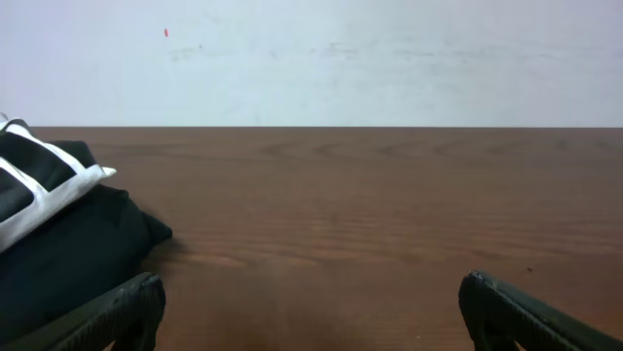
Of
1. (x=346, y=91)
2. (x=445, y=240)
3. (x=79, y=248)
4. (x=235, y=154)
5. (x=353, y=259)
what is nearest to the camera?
(x=79, y=248)

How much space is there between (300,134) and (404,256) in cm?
32.7

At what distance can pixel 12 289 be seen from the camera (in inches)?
7.50

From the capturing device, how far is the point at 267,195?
0.420 m

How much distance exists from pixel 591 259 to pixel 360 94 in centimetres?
40.5

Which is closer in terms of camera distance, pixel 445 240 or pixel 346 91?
pixel 445 240

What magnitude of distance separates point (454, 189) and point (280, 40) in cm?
36.1

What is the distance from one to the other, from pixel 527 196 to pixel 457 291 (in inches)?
8.90

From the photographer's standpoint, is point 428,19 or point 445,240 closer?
point 445,240

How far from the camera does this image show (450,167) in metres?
0.499

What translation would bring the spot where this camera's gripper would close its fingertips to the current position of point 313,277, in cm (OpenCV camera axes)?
(0.0, 6.5, 21.4)

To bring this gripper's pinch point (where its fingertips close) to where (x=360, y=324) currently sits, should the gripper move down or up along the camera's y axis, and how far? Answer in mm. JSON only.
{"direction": "down", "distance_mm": 92}

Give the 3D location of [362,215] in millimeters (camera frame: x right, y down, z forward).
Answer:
(59, 49, 390)

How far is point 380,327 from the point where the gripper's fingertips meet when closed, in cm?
20.3

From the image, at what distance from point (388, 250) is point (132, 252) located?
0.798ft

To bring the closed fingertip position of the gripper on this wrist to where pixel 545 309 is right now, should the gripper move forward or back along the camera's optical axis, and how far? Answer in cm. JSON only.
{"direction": "back", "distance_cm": 2.7}

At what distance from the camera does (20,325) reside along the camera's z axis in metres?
0.187

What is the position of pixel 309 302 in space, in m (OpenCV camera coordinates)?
(-0.005, 0.114, 0.284)

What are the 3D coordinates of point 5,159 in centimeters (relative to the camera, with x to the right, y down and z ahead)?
(-19.7, -1.1, 20.0)

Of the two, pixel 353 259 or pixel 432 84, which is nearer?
pixel 353 259

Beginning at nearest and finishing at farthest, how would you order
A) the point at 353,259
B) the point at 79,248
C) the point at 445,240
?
the point at 79,248 → the point at 353,259 → the point at 445,240

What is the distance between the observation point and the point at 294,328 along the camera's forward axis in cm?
26.3

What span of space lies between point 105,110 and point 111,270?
46.4 centimetres

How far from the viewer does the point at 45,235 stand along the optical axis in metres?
0.208

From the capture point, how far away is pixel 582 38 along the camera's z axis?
1.829 ft

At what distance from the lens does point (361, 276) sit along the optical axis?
12.28 inches

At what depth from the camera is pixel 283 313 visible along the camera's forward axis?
0.901ft
